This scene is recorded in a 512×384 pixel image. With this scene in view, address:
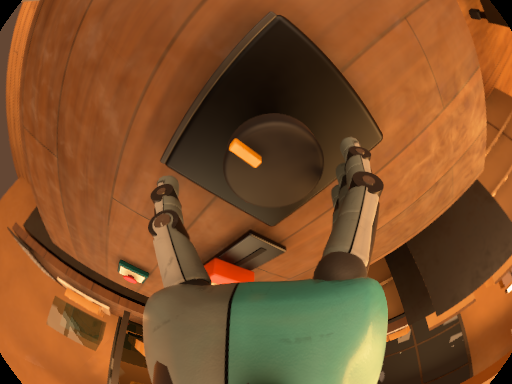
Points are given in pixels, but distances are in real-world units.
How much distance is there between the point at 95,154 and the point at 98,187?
0.219 ft

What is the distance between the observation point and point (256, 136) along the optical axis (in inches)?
3.95

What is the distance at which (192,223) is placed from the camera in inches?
10.61

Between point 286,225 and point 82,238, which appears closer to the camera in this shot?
point 286,225

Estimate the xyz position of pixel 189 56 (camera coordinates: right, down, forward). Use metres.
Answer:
(-0.061, -0.123, 0.126)

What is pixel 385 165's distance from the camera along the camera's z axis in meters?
0.203

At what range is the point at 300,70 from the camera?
4.59 inches

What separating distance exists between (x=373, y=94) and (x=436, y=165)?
19.7 cm

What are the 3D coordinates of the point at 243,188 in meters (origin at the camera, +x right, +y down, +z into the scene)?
(-0.009, -0.002, 0.124)

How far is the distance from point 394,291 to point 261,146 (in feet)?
4.808

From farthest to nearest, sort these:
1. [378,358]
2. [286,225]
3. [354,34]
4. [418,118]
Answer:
[286,225] → [418,118] → [354,34] → [378,358]

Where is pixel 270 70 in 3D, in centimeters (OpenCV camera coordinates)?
(1.1, -9.3, 11.7)

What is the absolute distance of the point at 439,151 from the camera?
7.12 inches

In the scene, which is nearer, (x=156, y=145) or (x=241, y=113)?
(x=241, y=113)

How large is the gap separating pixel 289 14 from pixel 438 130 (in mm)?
253

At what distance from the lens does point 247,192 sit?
12.7 centimetres

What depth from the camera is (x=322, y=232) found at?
0.948 ft

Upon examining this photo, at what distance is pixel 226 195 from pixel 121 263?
39.7 cm

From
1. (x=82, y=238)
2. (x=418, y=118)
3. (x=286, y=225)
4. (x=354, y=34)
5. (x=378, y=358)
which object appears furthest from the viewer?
(x=82, y=238)

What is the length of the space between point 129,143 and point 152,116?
0.168 feet

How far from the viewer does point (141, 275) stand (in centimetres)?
38.2

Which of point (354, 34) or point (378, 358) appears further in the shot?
point (354, 34)

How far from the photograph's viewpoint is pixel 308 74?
0.388ft
